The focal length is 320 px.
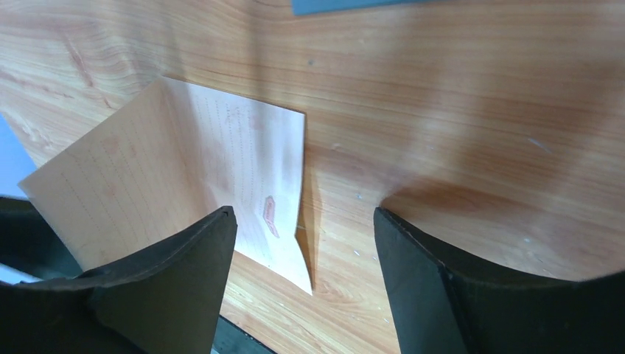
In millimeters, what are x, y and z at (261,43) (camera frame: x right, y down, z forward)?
(-21, -57, 136)

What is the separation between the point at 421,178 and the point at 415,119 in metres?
0.025

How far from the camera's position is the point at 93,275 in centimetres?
7.0

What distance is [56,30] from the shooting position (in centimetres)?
23.2

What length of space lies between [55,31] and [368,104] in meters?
0.252

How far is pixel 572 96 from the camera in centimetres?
8.7

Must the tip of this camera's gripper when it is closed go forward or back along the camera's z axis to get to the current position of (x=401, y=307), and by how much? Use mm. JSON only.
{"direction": "back", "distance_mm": 42}

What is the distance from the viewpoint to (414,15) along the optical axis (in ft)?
0.322

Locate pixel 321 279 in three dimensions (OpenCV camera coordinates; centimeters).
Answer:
(0.8, 7.0, 21.0)

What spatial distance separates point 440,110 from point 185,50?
131mm

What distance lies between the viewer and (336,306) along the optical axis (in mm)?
218

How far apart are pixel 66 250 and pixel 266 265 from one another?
126 millimetres

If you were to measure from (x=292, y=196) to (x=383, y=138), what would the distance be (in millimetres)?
70

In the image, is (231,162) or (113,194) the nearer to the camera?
(113,194)

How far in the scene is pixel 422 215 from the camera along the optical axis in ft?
0.449

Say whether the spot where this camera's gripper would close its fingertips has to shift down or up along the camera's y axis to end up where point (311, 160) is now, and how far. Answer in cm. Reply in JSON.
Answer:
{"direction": "up", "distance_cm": 2.5}

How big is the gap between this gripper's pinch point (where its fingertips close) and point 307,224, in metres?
0.039

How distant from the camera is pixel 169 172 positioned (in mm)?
198

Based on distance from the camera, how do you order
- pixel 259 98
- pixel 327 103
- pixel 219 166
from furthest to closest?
pixel 219 166 > pixel 259 98 > pixel 327 103

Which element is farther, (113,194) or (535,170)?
(113,194)

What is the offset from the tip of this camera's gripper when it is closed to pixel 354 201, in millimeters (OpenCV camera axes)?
(28, -5, 6)

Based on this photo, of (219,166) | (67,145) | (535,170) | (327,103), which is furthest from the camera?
(67,145)

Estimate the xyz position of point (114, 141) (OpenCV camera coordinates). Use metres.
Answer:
(-0.099, -0.017, 0.160)

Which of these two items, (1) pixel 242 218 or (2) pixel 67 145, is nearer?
(1) pixel 242 218

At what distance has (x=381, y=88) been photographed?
0.383 feet

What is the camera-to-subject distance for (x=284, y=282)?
0.241m

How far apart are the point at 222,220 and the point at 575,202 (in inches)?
4.79
